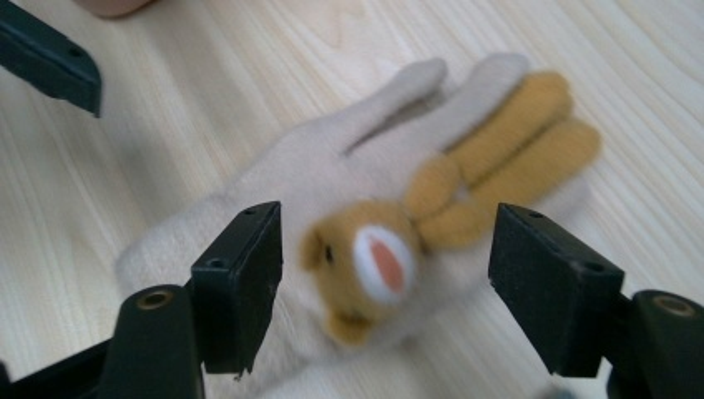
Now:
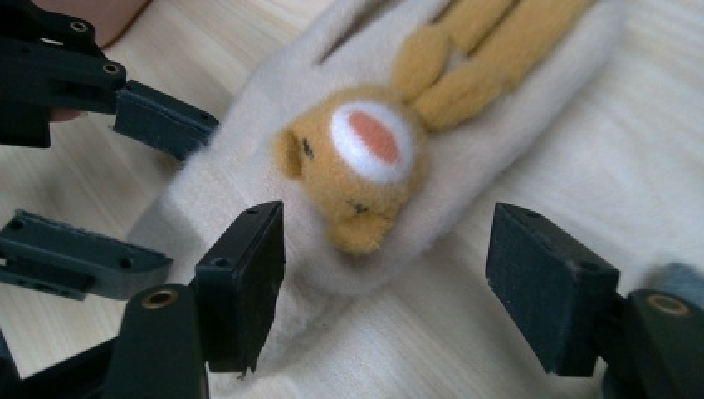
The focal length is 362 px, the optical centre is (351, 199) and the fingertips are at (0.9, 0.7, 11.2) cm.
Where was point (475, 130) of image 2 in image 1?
[457, 254]
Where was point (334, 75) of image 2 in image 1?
[358, 173]
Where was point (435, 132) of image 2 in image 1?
[430, 252]
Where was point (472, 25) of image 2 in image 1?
[478, 164]
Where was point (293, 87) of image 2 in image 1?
[319, 170]
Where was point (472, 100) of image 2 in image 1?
[465, 239]
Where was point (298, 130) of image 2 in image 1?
[324, 236]
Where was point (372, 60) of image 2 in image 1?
[393, 169]
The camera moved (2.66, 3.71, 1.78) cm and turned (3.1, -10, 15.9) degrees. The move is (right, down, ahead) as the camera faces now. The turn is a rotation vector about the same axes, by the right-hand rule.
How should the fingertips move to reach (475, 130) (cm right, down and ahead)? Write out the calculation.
Same point in image 1: (457, 254)
Lens distortion: small
With the camera's turn undone = (457, 254) rotated by (-3.1, 10, -15.9) degrees = (546, 236)
Parallax in y = 236 - 130 = 106 px
Pixels from centre = 236 - 199 = 37 px
Depth = (focal length × move down - pixels from centre × move ahead) / parallax = (362 × 3.71 - 37 × 1.78) / 106 = (1343.02 - 65.86) / 106 = 1277.16 / 106 = 12.0 cm
Right of the camera = (x - centre x) × depth / focal length = (475 - 351) × 12.0 / 362 = 4.1 cm
Down from the camera = (y - centre y) × depth / focal length = (130 - 199) × 12.0 / 362 = -2.3 cm
Offset = (right, down, depth) - fingertips = (4.1, -2.3, 12.0) - (0.9, 0.7, 11.2) = (3.2, -3.0, 0.8) cm
Would the fingertips close on that exact spot? no
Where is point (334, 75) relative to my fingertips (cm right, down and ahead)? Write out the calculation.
Same point in image 1: (358, 173)
Lens distortion: small
With the camera's turn undone = (358, 173) rotated by (-3.1, 10, -15.9) degrees = (416, 182)
Parallax in y = 182 - 75 = 107 px
Pixels from centre = 182 - 199 = -17 px
Depth = (focal length × move down - pixels from centre × move ahead) / parallax = (362 × 3.71 - (-17) × 1.78) / 107 = (1343.02 - (-30.26)) / 107 = 1373.28 / 107 = 12.8 cm
Right of the camera = (x - centre x) × depth / focal length = (334 - 351) × 12.8 / 362 = -0.6 cm
Down from the camera = (y - centre y) × depth / focal length = (75 - 199) × 12.8 / 362 = -4.4 cm
Offset = (right, down, depth) - fingertips = (-0.6, -4.4, 12.8) - (0.9, 0.7, 11.2) = (-1.5, -5.1, 1.6) cm
Would the fingertips close on that exact spot? no
